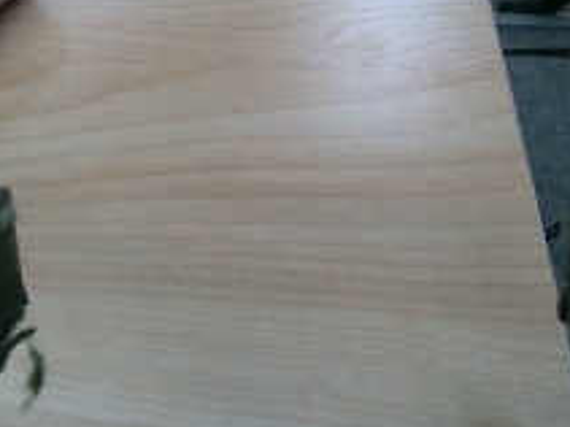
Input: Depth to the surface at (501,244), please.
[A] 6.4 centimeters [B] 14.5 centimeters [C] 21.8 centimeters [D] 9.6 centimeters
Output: B
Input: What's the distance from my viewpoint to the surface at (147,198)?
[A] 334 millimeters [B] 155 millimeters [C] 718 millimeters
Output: B
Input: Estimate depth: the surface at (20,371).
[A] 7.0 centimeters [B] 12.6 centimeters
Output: B
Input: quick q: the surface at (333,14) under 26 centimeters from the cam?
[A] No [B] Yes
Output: B
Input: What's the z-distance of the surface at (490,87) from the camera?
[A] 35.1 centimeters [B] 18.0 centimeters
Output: B
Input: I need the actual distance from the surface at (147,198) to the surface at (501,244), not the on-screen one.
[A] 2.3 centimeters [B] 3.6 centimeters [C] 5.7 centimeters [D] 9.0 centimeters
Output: D
